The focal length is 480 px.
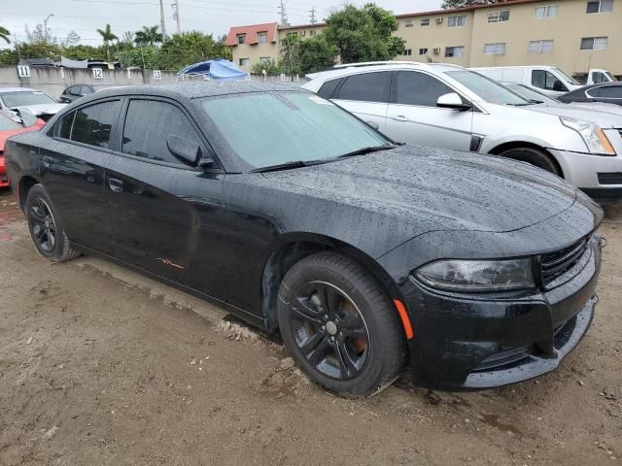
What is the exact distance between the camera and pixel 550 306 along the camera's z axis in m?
2.03

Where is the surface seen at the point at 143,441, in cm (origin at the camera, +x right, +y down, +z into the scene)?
(-78, 97, 224)

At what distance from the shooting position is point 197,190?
2801 mm

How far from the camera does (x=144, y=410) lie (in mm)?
2449

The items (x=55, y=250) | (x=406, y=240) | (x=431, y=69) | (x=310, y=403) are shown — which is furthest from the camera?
(x=431, y=69)

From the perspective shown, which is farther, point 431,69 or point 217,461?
point 431,69

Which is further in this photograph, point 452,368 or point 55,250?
point 55,250

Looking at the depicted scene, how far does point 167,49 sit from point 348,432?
44.1 metres

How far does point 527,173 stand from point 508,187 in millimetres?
514

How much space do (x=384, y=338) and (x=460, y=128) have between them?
390 centimetres

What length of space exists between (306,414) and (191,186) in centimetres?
143

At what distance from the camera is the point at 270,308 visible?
273cm

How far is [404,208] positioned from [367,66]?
468cm

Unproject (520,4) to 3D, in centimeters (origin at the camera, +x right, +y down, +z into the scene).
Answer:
(1494, -1633, 3422)

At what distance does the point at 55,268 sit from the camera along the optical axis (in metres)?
4.37

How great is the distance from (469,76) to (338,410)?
5024 millimetres

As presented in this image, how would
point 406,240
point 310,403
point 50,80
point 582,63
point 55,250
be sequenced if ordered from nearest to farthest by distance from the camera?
1. point 406,240
2. point 310,403
3. point 55,250
4. point 50,80
5. point 582,63

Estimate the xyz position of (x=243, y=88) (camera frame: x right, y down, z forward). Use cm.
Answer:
(-47, -101, 335)

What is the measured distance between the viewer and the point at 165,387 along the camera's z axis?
2623 millimetres

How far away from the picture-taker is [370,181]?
2566 millimetres

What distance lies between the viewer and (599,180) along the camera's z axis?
4.83m

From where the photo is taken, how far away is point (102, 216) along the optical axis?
3518mm

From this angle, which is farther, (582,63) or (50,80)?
(582,63)
